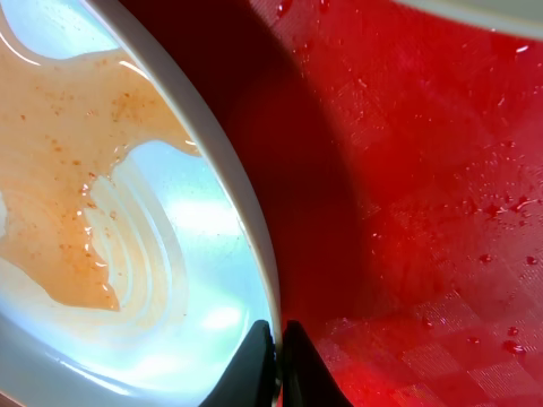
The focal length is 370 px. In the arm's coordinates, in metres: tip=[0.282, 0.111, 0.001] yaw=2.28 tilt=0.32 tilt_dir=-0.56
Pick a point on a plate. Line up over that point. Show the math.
Plate: pixel (50, 78)
Spot straight below the gripper: (289, 304)
Offset right in the image ≈ -0.059 m
Offset up in the image ≈ 0.060 m
Image right, in the arm's axes = (cos(yaw), sin(yaw)) = (cos(2.28), sin(2.28)) = (-0.651, 0.759)
Image up, in the arm's axes = (-sin(yaw), cos(yaw)) = (-0.759, -0.651)
Move = offset right × image right + offset up × image up = -0.059 × (-0.651, 0.759) + 0.060 × (-0.759, -0.651) = (-0.007, -0.084) m
Goal = tip + move = (0.282, 0.111) + (-0.007, -0.084) = (0.275, 0.027) m
Distance to move = √((-0.007)² + (-0.084)²) = 0.084 m
Lined up to begin with (within 0.02 m)? 0.084 ≥ 0.02, so no
